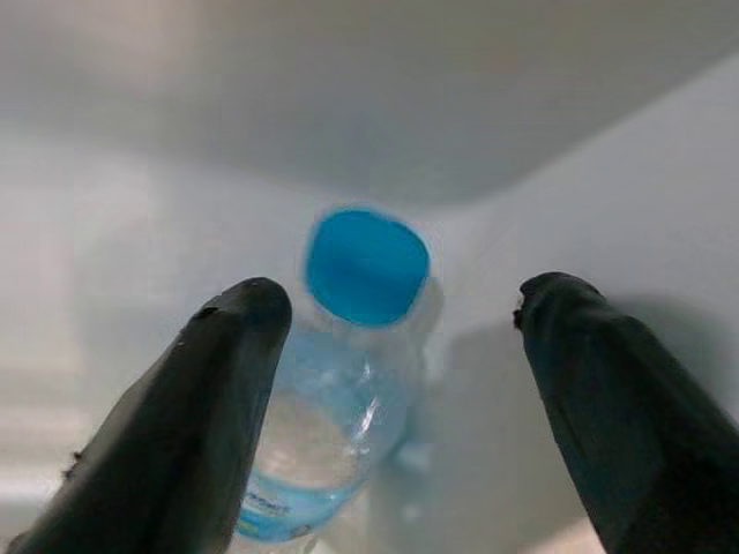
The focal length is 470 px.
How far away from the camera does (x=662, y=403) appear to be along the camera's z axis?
0.063 meters

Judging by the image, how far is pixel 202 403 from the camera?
0.064 meters

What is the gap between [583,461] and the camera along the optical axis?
0.078m

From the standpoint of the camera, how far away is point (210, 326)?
75mm

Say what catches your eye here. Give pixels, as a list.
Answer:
- blue cap (367, 267)

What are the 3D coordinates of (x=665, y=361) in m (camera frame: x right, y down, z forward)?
(0.043, 0.013, 0.069)

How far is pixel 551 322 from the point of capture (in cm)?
8.8

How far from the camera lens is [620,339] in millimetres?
72

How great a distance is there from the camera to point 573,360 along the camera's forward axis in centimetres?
7.9

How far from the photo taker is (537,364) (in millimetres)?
93

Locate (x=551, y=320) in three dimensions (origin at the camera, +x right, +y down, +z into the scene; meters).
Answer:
(0.034, 0.009, 0.088)
